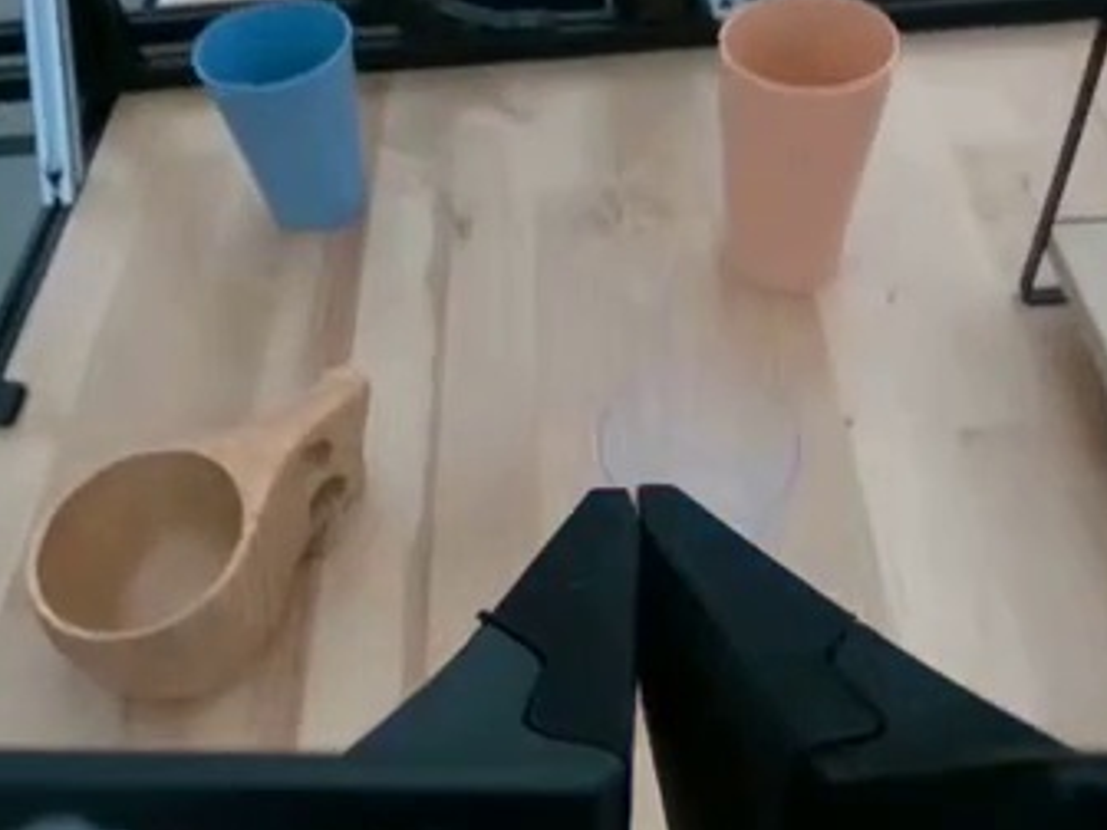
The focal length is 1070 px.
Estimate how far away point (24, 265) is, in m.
0.603
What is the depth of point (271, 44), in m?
0.564
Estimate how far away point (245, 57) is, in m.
0.560
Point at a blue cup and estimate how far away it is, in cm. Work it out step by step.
Location: (275, 47)
Edge pixels: (269, 3), (290, 229)
Size in pixels = √((290 - 269)² + (229 - 3)²) = 227 px
Real size ≈ 12.0 cm
Distance = focal length × real size / size in pixels = 1070 × 12.0 / 227 = 56.6 cm
